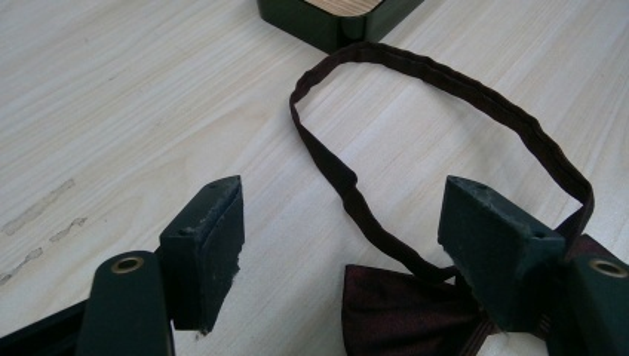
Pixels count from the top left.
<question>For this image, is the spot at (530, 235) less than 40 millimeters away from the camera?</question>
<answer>No</answer>
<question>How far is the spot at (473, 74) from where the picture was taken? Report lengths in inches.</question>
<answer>8 inches</answer>
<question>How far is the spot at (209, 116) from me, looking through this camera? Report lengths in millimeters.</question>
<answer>194 millimeters</answer>
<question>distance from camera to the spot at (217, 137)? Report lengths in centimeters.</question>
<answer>19 centimeters</answer>
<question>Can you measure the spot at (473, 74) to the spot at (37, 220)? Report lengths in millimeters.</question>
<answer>261 millimeters</answer>
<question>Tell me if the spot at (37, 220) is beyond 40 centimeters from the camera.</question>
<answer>No</answer>
